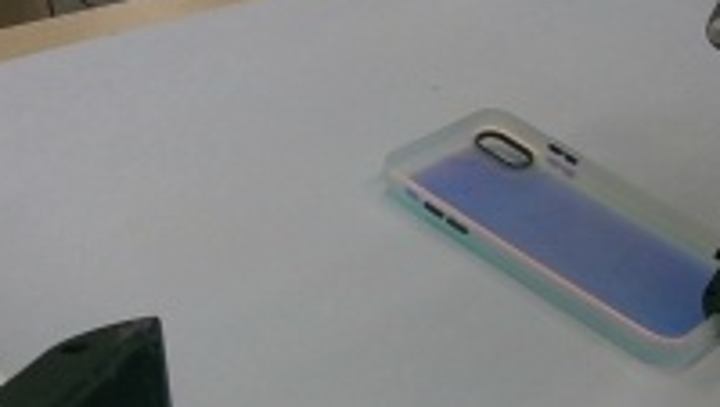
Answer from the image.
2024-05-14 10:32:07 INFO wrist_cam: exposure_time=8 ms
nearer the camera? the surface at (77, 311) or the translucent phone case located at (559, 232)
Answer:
the surface at (77, 311)
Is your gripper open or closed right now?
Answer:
It looks open.
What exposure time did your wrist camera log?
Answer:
8 ms
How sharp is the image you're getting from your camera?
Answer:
It's rather soft and blurry, with little fine detail.
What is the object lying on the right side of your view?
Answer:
It's a translucent phone case with a bluish-purple back.
